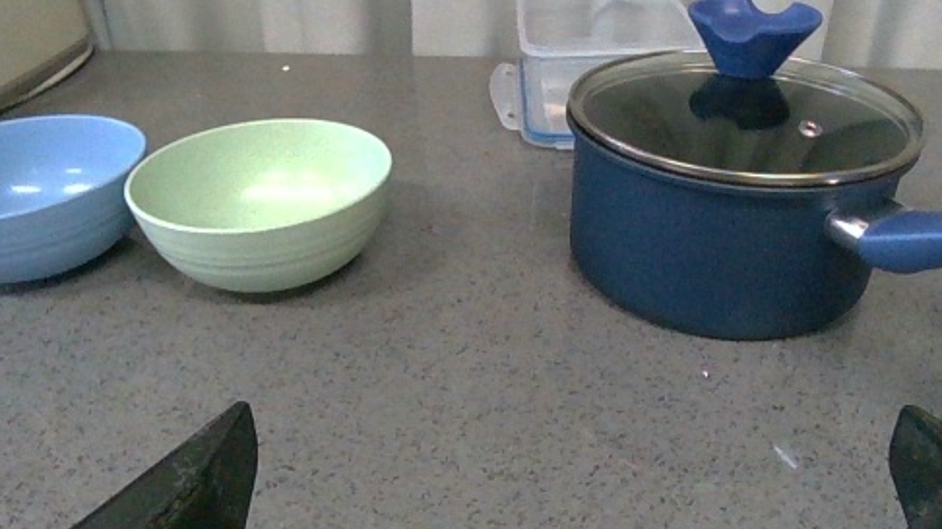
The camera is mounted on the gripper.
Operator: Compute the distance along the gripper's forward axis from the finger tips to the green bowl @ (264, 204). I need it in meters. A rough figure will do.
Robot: About 0.33 meters.
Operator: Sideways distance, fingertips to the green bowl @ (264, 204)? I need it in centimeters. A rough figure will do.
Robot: Just about 14 centimeters to the left.
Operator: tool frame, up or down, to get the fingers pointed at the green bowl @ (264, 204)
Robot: Move down.
